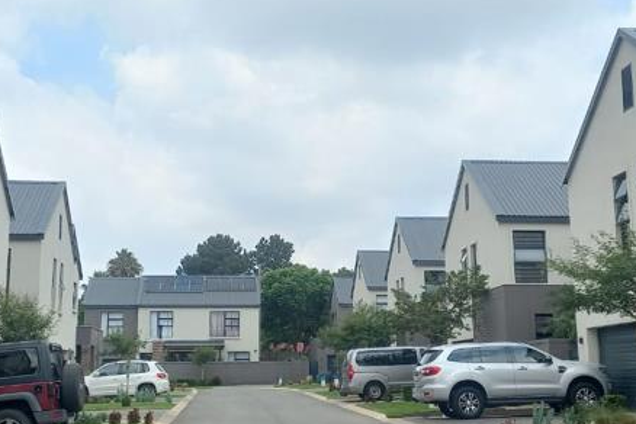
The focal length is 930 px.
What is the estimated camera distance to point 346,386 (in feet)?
111

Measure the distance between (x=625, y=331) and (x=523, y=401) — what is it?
3.51m

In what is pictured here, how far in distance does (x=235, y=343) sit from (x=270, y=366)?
150 inches

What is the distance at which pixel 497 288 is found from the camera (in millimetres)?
32450

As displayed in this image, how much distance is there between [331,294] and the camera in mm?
79020

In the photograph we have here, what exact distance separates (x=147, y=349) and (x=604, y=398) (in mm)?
49120

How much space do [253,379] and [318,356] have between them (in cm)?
1018

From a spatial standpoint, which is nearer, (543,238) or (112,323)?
(543,238)

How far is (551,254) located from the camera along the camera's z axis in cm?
3113

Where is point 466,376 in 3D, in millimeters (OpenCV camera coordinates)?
(3527, 3905, 21950)

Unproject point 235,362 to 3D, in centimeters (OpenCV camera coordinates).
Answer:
(-572, 1048, 6448)

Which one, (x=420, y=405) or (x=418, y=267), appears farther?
(x=418, y=267)

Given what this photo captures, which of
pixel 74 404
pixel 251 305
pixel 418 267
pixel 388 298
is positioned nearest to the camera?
pixel 74 404

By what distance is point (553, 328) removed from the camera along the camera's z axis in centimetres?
3016

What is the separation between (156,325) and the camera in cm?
6744

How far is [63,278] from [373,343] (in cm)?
1450

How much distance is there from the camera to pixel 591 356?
25178mm

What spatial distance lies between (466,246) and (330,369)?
2598 cm

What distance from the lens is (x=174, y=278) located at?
234 feet

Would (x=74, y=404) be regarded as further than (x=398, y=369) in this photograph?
No

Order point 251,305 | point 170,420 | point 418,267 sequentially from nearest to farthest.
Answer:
point 170,420 → point 418,267 → point 251,305

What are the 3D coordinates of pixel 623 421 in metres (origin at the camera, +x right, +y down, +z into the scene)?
(5.79, 3.97, 17.56)

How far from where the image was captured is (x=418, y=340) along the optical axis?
44.6 m
